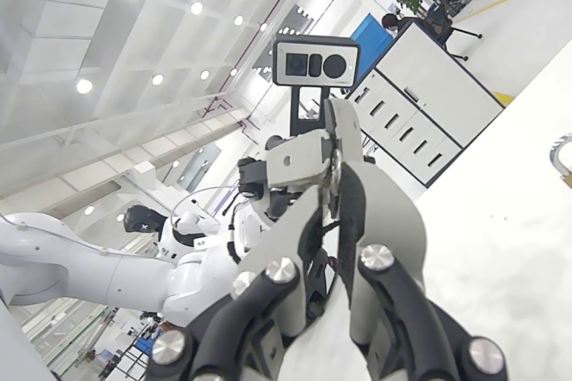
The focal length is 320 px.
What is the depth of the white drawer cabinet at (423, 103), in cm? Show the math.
True size ≈ 72.5 cm
Edge pixels: (382, 149), (459, 63)
Apparent size = √((459 - 382)² + (149 - 63)²) = 115 px
Depth = focal length · true size / apparent size = 320 · 72.5 / 115 = 201.7 cm
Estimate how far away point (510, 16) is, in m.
3.46
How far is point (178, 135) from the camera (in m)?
6.07
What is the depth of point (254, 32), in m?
6.22
